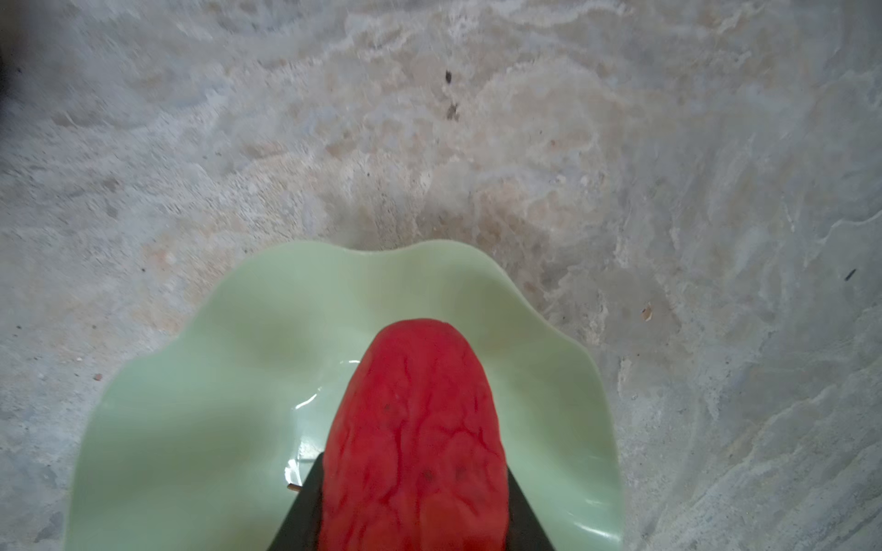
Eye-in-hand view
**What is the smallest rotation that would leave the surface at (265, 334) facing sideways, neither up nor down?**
42 deg.

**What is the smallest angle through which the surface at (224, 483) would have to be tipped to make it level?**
40 deg.

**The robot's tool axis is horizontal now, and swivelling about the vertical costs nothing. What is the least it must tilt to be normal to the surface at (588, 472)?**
49 deg.

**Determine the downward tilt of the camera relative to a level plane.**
80 deg.

